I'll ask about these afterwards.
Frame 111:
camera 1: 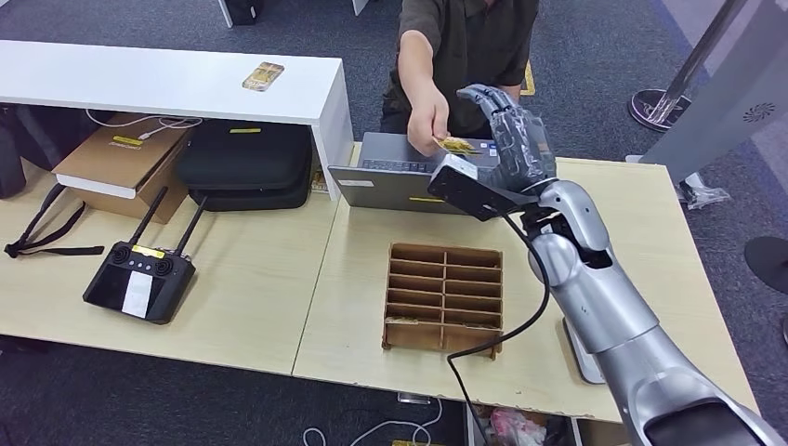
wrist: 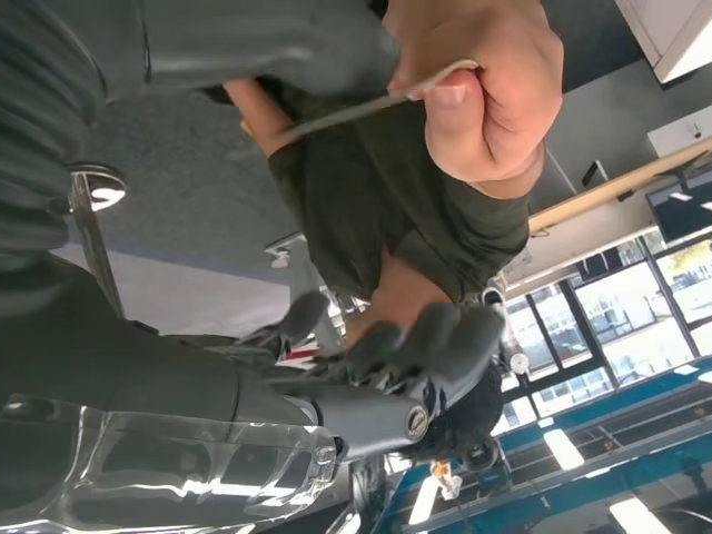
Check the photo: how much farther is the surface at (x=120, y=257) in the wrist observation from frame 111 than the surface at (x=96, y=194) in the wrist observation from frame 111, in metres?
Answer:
0.72 m
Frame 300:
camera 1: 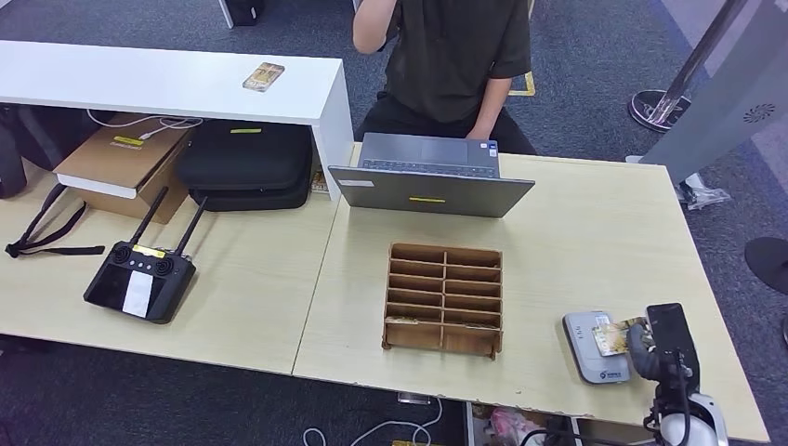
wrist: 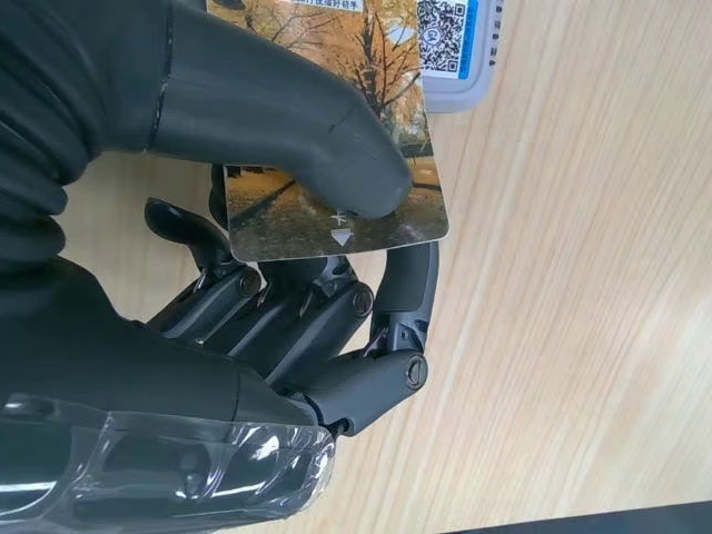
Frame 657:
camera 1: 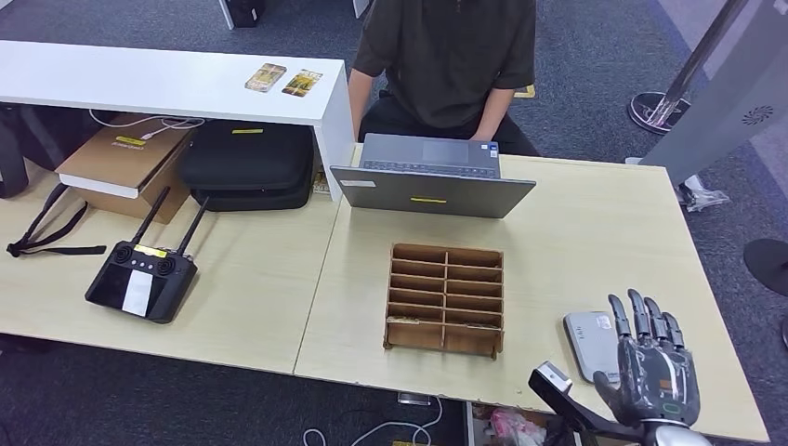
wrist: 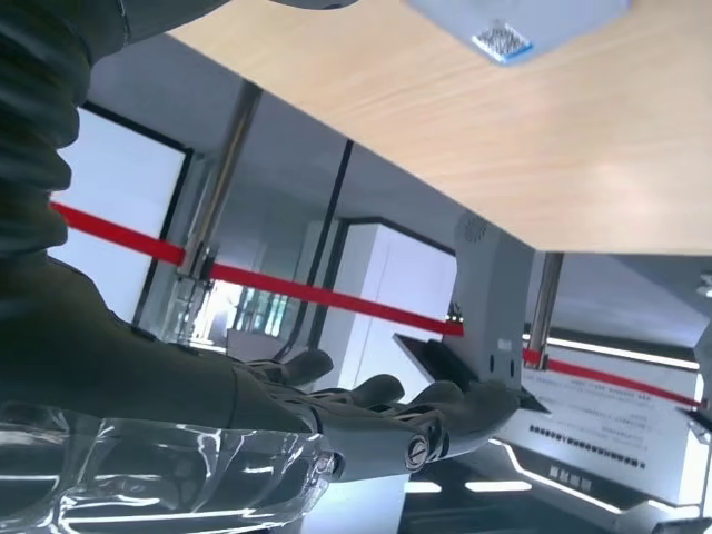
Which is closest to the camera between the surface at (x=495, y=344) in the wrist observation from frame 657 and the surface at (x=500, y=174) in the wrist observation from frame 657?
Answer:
the surface at (x=500, y=174) in the wrist observation from frame 657
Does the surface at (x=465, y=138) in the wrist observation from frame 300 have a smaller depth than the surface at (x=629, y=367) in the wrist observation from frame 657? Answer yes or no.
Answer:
yes
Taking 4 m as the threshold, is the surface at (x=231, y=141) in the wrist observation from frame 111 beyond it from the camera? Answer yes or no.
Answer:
no
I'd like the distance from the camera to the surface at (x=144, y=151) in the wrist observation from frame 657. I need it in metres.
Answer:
2.84 m
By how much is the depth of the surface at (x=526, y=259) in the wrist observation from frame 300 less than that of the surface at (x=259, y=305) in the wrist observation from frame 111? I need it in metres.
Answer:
4.61 m
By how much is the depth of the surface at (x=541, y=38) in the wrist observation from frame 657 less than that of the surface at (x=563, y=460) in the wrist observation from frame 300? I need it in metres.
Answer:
0.05 m
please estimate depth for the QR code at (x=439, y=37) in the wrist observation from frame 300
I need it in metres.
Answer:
0.14 m
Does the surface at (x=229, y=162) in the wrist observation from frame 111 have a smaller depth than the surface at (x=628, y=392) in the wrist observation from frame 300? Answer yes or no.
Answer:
no
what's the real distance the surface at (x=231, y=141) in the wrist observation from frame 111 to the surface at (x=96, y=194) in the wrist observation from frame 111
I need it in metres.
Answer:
0.60 m
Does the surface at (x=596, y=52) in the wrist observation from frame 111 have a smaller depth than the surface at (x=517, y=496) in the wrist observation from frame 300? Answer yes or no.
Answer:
no
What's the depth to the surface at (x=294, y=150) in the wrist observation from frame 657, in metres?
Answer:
2.56 m
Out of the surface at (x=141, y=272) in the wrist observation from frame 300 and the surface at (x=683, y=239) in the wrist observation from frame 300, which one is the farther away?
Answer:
the surface at (x=683, y=239) in the wrist observation from frame 300
